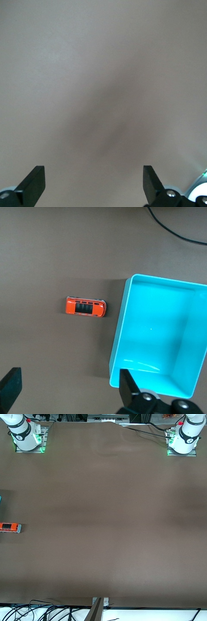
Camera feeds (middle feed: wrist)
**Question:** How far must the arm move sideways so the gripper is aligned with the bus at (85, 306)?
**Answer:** Right: 2.1 centimeters.

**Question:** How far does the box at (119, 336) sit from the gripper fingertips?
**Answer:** 30.9 centimeters.

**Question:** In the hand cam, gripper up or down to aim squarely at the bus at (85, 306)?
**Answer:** Up.

